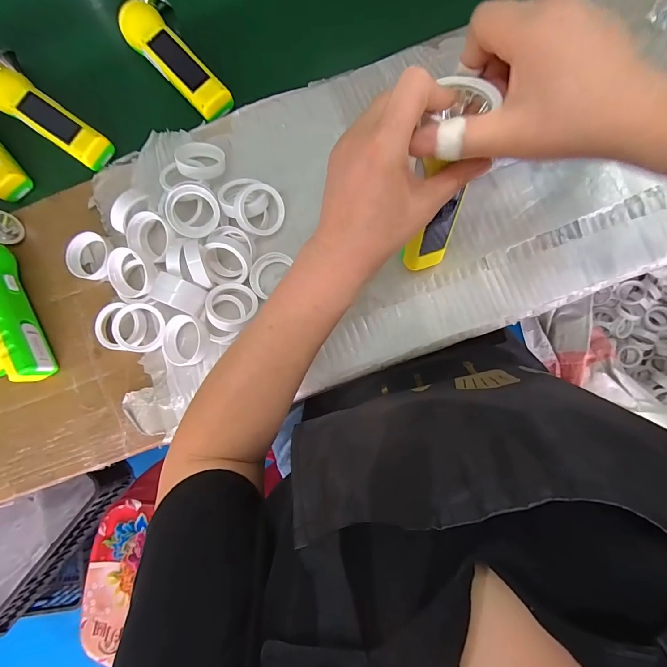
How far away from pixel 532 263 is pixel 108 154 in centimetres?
49.2

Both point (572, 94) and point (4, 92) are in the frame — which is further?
point (4, 92)

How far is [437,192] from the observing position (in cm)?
24.6

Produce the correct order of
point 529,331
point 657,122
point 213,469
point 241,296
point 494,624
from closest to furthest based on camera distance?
point 494,624 → point 657,122 → point 213,469 → point 241,296 → point 529,331

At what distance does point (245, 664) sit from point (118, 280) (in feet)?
1.206

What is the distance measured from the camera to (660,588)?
0.135 m

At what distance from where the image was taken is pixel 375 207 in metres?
0.228

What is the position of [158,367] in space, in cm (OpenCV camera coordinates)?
(-19.3, 3.7, 39.7)

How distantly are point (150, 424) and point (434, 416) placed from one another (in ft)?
1.015

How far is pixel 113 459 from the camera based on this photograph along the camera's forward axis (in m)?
0.391

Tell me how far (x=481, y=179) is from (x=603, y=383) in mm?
599

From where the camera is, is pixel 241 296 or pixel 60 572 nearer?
pixel 241 296

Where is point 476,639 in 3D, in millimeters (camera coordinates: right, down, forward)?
(56, 120, 141)

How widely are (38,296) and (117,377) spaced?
0.139m

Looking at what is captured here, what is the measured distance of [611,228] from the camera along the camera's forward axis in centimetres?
36.2

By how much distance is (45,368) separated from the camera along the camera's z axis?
38.6cm

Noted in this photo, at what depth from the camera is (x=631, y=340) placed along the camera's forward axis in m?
0.835

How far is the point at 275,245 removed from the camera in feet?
1.332

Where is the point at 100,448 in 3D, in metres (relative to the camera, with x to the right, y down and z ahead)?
(-0.253, 0.125, 0.391)

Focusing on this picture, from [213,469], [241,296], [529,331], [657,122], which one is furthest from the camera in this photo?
[529,331]

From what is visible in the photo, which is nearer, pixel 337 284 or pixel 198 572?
pixel 198 572

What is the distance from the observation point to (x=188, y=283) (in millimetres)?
359
